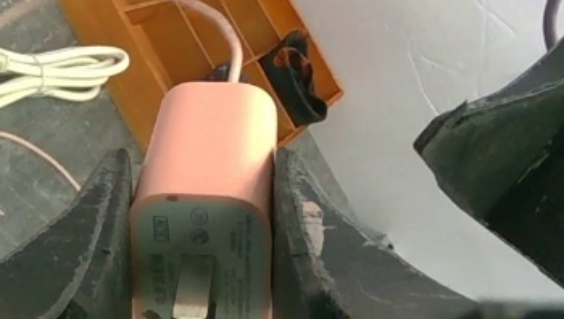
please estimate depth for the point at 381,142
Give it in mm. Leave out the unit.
867
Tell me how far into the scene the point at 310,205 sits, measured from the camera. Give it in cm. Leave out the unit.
11.2
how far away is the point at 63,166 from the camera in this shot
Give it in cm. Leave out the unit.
49.2
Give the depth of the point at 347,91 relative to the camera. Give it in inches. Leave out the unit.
33.9
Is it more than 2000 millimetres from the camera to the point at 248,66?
Nope.
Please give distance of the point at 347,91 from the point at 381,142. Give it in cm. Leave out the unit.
7.5
